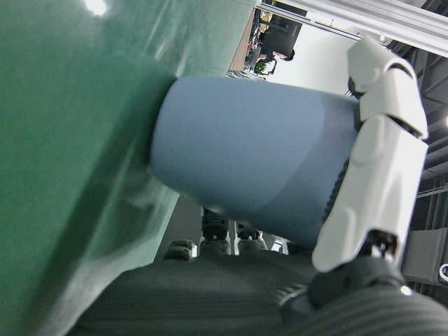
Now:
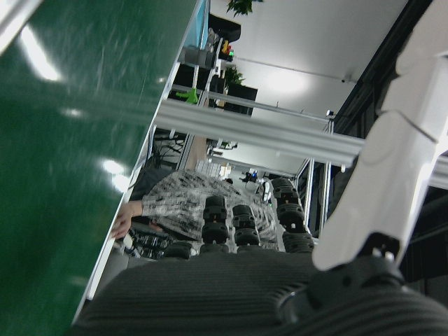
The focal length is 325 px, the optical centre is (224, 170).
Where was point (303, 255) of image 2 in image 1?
on the gripper
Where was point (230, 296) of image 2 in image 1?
on the gripper
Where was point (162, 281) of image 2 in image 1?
on the gripper
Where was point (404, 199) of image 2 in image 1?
moved
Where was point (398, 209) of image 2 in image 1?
moved
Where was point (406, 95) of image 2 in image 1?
moved
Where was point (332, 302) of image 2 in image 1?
on the gripper
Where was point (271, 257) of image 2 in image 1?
on the gripper
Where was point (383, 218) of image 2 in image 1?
moved
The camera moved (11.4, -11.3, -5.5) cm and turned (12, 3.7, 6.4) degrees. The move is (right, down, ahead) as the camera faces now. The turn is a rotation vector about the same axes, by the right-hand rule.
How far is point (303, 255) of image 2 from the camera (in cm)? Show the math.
In image 1: it moves with the camera, so can't triangulate
Depth: about 10.1 cm
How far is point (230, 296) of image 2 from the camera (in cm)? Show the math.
In image 1: it moves with the camera, so can't triangulate
Depth: about 8.0 cm
